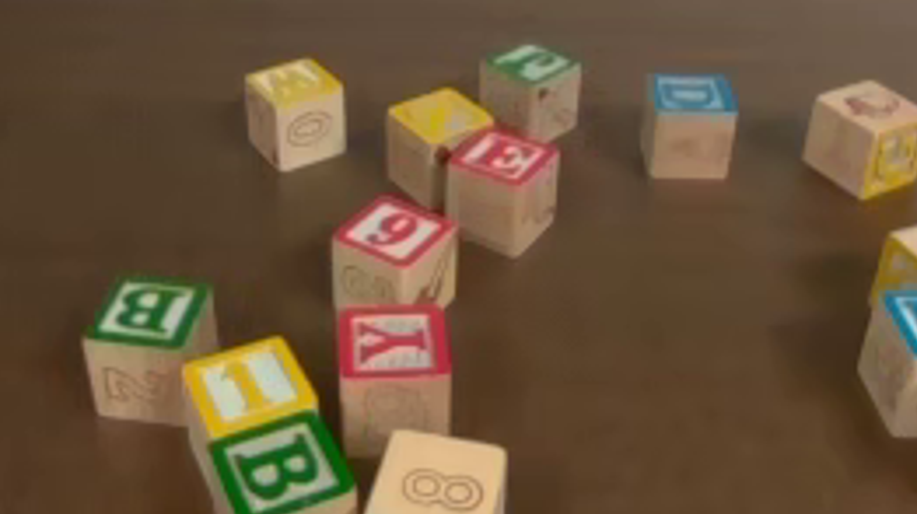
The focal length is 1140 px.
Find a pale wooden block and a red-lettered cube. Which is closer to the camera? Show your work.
Pale wooden block: at (439, 484), depth ≈ 27.4 cm
Red-lettered cube: at (393, 250), depth ≈ 35.5 cm
Depths: 27.4 < 35.5
Closer to the camera: pale wooden block
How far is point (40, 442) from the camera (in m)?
0.330
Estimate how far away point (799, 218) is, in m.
0.418
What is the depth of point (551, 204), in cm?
41.1
